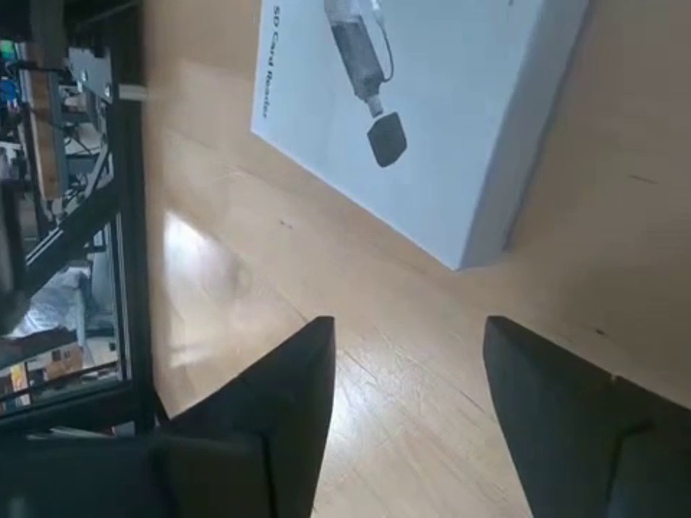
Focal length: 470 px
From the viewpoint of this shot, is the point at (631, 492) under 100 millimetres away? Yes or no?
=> yes
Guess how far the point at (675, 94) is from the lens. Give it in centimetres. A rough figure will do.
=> The camera is 7 centimetres from the point at (675, 94).
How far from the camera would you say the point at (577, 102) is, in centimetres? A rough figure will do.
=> Maybe 9 centimetres.
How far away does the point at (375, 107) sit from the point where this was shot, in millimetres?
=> It's about 124 millimetres away.
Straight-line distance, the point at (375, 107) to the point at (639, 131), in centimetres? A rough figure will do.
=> Just about 7 centimetres.
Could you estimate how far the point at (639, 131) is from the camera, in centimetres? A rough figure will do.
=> Somewhere near 8 centimetres.
